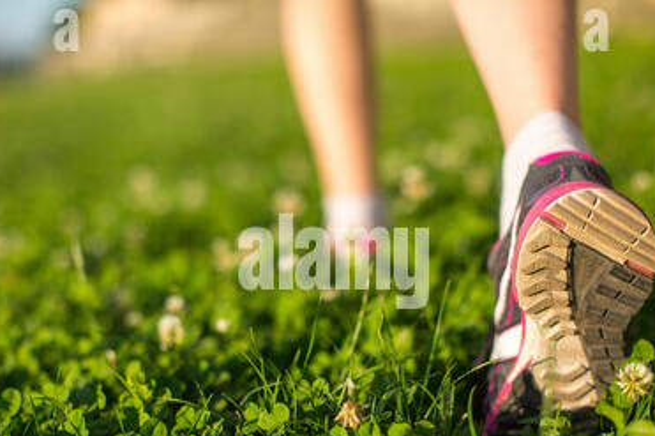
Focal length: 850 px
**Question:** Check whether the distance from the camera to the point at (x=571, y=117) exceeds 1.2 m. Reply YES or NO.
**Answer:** NO

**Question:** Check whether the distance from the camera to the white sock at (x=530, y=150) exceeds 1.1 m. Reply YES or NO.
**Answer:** NO

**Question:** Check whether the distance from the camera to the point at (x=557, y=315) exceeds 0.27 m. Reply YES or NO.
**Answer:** YES

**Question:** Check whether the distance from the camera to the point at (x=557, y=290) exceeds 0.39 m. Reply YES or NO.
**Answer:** YES

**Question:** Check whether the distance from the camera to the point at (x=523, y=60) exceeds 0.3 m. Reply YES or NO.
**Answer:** YES

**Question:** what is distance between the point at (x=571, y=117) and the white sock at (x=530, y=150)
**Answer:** 4.1 cm

